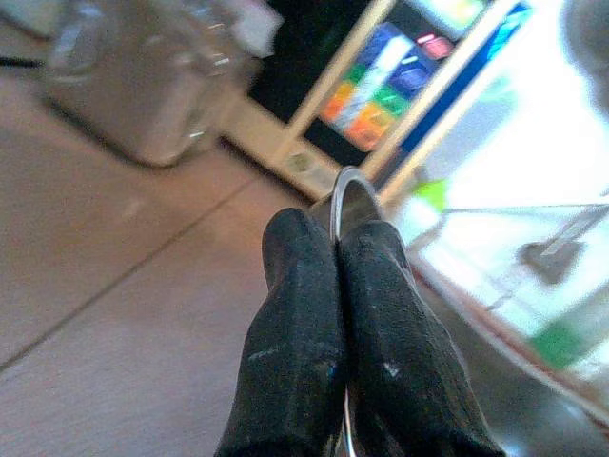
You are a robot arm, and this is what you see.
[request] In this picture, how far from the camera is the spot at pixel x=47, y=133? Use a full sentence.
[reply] Looking through the camera, the spot at pixel x=47, y=133 is about 0.254 m away.
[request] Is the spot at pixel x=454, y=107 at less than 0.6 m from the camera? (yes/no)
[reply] Yes
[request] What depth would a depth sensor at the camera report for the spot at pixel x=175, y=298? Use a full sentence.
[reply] The camera sees the spot at pixel x=175, y=298 at a depth of 0.211 m.
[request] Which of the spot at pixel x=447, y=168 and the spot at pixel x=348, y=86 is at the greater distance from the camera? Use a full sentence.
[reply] Of the spot at pixel x=447, y=168 and the spot at pixel x=348, y=86, the more distant from the viewpoint is the spot at pixel x=447, y=168.
